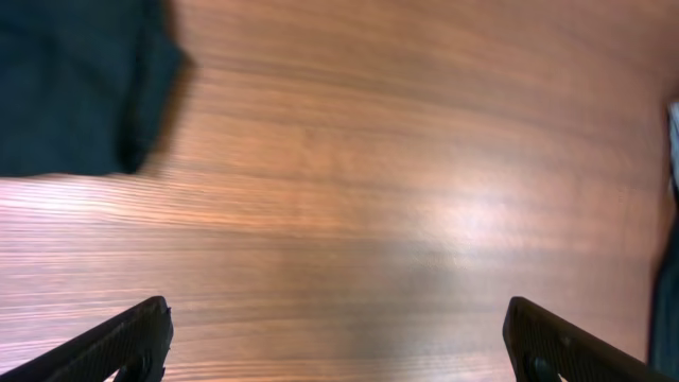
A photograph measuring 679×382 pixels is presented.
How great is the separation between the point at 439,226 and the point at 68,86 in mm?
353

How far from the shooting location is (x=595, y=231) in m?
0.465

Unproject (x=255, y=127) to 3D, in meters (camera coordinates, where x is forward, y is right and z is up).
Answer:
(0.316, -0.078, 0.059)

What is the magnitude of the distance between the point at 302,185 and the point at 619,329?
496 mm

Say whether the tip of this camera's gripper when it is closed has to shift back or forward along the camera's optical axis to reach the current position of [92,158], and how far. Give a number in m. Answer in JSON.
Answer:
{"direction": "forward", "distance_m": 0.148}

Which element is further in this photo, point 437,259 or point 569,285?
point 569,285

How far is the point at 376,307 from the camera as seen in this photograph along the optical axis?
0.356 m

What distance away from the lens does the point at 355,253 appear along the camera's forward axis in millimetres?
349

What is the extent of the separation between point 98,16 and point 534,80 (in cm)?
45.8

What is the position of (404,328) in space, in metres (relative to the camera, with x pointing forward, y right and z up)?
(0.367, 0.069, -0.146)

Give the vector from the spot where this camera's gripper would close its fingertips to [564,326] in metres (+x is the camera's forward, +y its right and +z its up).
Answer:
(-0.021, 0.050, 0.004)

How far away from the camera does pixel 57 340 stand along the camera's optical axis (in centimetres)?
26.6

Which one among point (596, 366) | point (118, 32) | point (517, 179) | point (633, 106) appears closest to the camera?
point (596, 366)

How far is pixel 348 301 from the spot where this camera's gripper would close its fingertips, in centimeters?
26.2

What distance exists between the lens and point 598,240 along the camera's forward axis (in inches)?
18.37

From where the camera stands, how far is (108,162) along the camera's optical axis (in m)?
0.244

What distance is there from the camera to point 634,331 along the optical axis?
491 mm

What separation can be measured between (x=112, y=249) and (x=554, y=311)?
19.70 inches

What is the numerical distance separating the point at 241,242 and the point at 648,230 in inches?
22.72

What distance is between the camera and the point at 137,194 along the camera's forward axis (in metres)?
0.284

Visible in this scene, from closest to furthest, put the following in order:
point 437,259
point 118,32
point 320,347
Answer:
point 118,32 → point 320,347 → point 437,259

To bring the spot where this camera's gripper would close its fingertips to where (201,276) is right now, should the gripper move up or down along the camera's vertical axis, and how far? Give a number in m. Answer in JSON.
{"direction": "down", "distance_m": 0.041}

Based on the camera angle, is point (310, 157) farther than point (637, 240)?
No

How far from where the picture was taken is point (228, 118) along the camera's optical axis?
1.013ft

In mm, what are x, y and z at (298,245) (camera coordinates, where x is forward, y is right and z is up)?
(330, -40, -51)

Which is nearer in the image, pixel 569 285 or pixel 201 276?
pixel 201 276

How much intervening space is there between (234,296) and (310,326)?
0.257 ft
